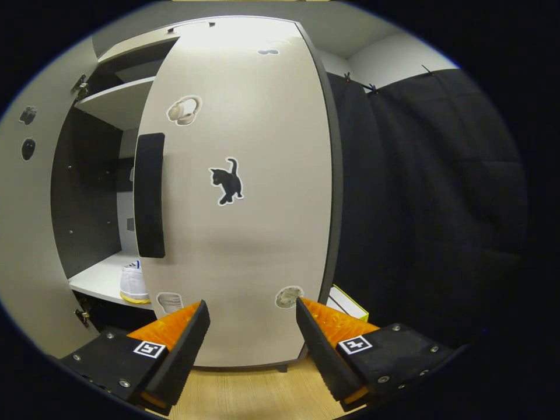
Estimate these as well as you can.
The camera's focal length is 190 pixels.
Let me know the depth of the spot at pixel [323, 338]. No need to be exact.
roughly 78 millimeters
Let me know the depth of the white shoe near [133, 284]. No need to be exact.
roughly 185 millimeters
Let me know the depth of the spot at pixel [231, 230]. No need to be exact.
roughly 202 millimeters
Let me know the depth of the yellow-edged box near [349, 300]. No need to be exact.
roughly 363 millimeters
